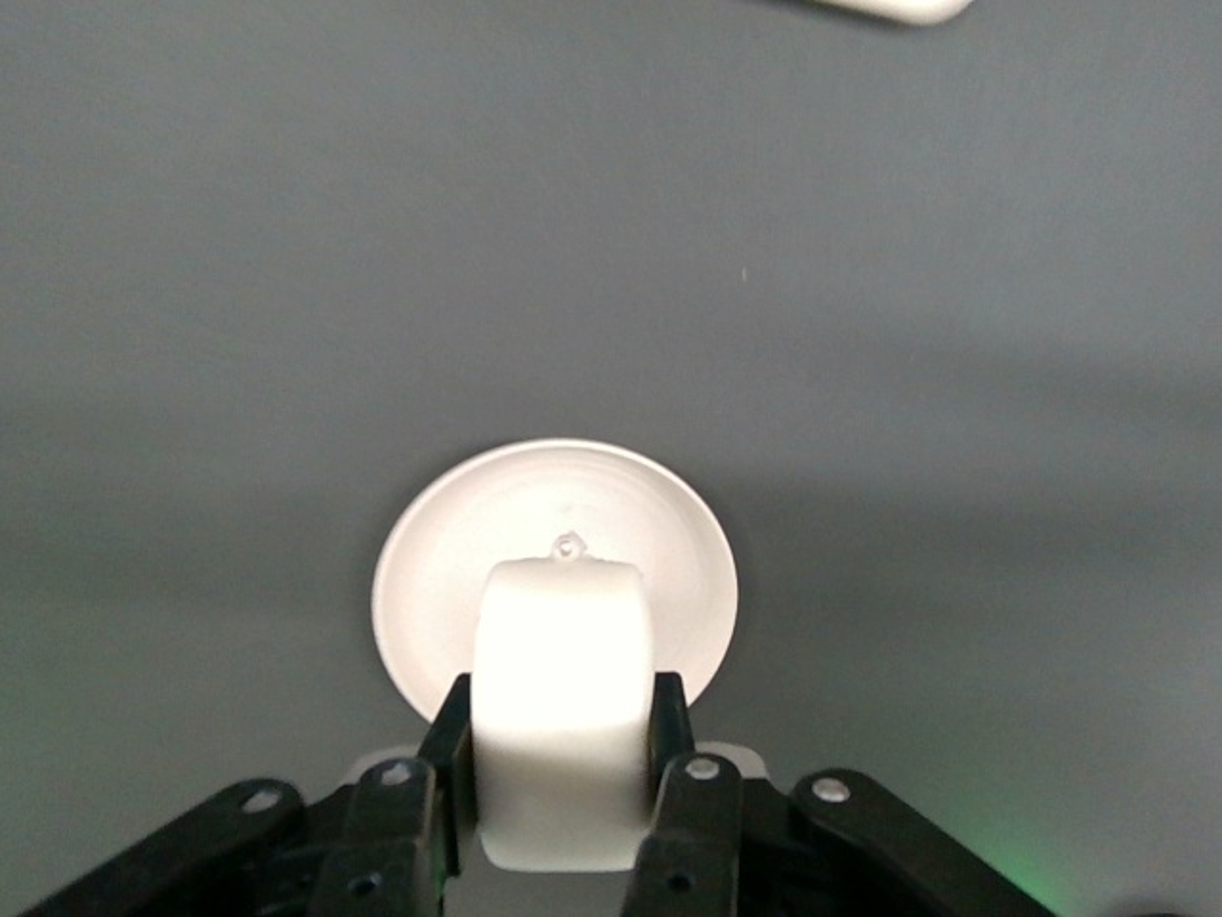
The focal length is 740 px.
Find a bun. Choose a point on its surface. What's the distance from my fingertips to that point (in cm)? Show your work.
Where the fingertips would meet: at (570, 746), depth ≈ 16.4 cm
Bun: at (562, 711), depth ≈ 13.2 cm
Ahead = object depth - fingertip depth = 13.2 - 16.4 = -3.2 cm
Right of the fingertips ≈ 0.1 cm
Down from the fingertips ≈ -1.9 cm
Straight-line distance = √(ahead² + right² + down²) = √((-3.2)² + 0.1² + (-1.9)²) = 3.7 cm
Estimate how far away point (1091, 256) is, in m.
0.401
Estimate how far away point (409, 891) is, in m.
0.086
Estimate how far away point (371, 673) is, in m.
0.434
